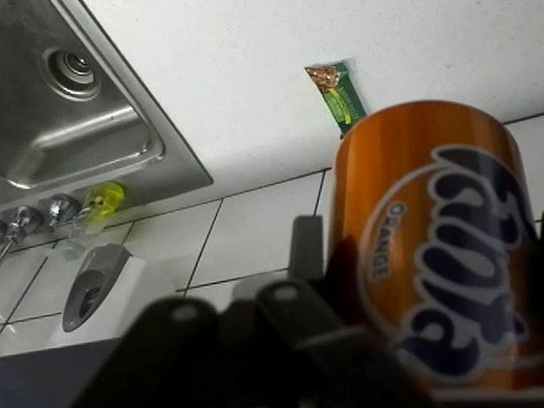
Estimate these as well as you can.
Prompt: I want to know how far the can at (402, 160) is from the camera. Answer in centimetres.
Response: The camera is 15.8 centimetres from the can at (402, 160).

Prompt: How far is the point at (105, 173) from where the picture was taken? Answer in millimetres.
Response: Close to 1112 millimetres.

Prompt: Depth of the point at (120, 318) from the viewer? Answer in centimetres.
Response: I'd say 87.9 centimetres.

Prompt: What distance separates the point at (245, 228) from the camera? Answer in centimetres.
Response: I'd say 101.5 centimetres.

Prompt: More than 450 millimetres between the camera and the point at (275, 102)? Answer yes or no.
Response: yes

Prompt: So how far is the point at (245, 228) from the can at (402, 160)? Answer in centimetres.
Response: 86.2 centimetres or so.

